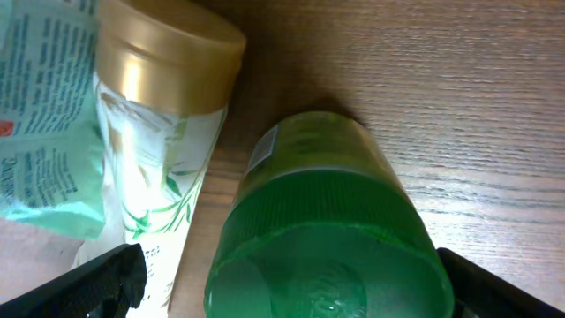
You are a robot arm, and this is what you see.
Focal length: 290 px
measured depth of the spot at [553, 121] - 13 centimeters
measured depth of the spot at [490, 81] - 13 centimeters
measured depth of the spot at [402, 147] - 14 centimeters
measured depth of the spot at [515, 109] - 13 centimeters
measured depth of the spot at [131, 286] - 9 centimeters
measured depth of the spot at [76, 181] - 12 centimeters
